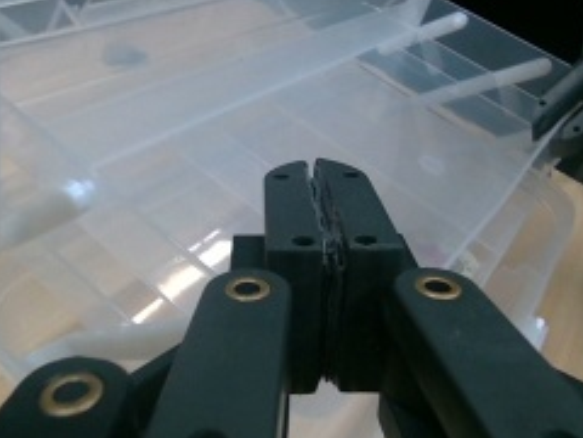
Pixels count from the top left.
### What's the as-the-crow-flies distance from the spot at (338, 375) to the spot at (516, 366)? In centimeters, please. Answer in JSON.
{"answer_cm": 3.4}

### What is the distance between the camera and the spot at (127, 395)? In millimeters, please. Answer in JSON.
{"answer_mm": 60}

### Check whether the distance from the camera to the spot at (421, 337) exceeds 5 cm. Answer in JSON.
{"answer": true}

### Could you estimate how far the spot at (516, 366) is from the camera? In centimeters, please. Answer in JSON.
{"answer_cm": 6.1}

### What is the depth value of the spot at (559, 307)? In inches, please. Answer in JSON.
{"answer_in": 16.9}

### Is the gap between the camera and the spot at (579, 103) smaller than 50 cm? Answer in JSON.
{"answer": true}

